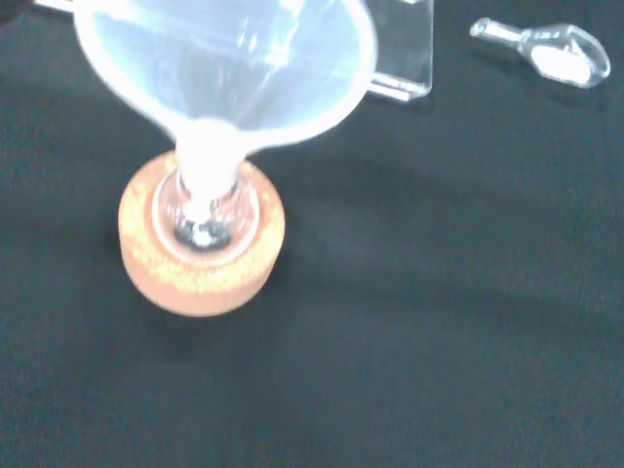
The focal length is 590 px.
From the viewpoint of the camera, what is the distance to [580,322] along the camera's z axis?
0.348 m

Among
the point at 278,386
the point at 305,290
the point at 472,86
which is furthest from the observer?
the point at 472,86

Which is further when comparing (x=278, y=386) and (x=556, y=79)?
(x=556, y=79)

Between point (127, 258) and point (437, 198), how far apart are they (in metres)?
0.185

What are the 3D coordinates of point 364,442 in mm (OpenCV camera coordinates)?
(24, 100, 287)

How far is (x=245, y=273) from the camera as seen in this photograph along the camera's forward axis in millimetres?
281

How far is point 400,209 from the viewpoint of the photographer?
0.352m

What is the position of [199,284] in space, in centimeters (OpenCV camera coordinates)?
(-5.3, 2.3, 27.4)

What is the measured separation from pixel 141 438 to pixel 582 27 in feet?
1.426

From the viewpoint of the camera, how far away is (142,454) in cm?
26.2

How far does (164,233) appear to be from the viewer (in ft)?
0.906

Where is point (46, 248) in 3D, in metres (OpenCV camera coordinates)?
(-0.130, 0.006, 0.291)

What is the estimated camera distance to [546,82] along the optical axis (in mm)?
433

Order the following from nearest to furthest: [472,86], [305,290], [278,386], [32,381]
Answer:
[32,381]
[278,386]
[305,290]
[472,86]

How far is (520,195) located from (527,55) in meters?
0.121

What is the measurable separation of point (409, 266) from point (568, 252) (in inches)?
4.23

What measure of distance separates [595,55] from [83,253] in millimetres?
378

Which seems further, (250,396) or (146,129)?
(146,129)

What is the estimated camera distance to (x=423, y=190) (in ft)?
1.190

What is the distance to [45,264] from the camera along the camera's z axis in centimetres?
28.7

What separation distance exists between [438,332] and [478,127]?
0.496ft

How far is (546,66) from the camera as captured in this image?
435 mm

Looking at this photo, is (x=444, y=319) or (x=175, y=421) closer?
(x=175, y=421)
